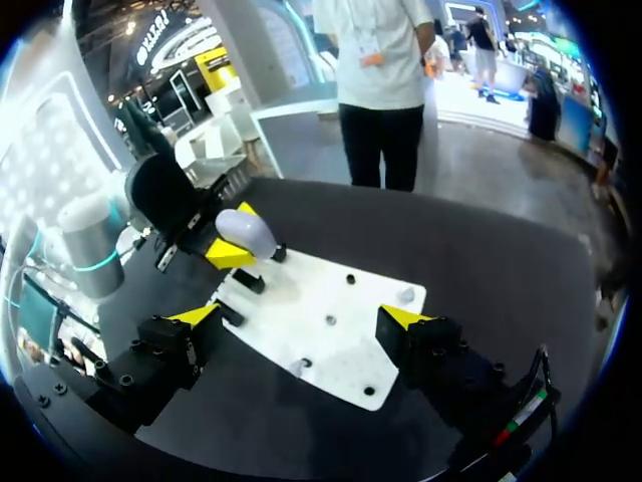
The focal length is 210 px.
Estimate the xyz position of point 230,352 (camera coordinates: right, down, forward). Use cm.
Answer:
(-11.1, 16.9, 25.4)

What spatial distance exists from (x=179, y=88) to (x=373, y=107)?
576.0 centimetres

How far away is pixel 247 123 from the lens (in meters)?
2.353

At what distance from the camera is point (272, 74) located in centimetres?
236.2

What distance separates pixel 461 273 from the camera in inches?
8.84

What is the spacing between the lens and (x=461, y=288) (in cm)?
21.2

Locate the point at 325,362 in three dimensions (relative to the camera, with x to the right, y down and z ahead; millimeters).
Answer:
(20, 146, 211)

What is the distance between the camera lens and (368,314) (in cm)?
23.3

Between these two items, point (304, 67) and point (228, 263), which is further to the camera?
point (304, 67)

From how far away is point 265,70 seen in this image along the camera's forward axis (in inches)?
89.37

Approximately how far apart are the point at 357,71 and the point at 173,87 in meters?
5.788

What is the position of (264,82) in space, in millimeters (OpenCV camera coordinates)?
(-616, -2121, 2382)

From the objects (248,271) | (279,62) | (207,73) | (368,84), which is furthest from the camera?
(207,73)

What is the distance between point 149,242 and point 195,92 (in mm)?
5435

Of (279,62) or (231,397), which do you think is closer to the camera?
(231,397)

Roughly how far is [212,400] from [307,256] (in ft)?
0.872

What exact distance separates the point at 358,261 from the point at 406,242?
78mm

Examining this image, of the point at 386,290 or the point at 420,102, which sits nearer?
the point at 386,290

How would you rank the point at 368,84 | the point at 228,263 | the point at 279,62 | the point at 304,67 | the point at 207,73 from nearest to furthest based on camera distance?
the point at 228,263 < the point at 368,84 < the point at 279,62 < the point at 304,67 < the point at 207,73

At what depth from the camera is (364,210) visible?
356mm

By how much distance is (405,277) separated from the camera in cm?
25.4

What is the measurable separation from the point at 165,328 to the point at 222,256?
110 millimetres

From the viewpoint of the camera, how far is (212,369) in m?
0.241
